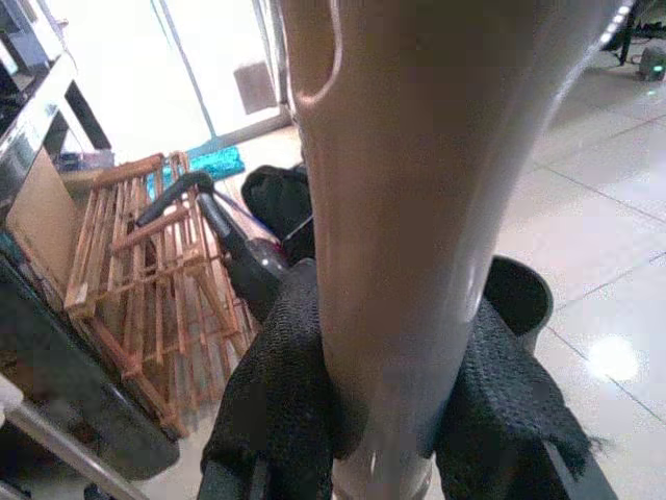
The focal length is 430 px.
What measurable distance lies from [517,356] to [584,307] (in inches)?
43.37

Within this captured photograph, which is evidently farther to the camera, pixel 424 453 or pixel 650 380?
pixel 650 380

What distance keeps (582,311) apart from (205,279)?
2.808 ft

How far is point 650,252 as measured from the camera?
1082mm

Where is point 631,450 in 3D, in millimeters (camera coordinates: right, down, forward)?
(535, 356, 757)

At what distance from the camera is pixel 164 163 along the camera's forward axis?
1081mm

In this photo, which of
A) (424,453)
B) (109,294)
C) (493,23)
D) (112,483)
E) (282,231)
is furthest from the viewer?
(282,231)

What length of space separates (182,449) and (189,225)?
0.50m

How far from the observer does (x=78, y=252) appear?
81.9 centimetres

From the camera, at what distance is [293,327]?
2.61 inches

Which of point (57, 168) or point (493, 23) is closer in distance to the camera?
point (493, 23)

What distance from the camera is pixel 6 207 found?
0.68 m

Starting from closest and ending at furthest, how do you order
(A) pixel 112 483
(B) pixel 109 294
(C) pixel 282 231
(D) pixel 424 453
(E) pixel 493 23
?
(E) pixel 493 23
(D) pixel 424 453
(A) pixel 112 483
(B) pixel 109 294
(C) pixel 282 231

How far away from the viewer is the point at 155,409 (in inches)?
34.55

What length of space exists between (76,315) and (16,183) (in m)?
0.26

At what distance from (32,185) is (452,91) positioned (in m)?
0.99

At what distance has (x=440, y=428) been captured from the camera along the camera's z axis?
0.214 feet

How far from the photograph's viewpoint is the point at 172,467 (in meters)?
0.90

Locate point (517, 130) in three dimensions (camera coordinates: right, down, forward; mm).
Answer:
(22, -14, 49)

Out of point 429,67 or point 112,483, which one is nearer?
point 429,67

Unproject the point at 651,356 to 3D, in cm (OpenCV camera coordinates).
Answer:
(66.7, 21.7, 87.9)

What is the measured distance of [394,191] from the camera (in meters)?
0.05
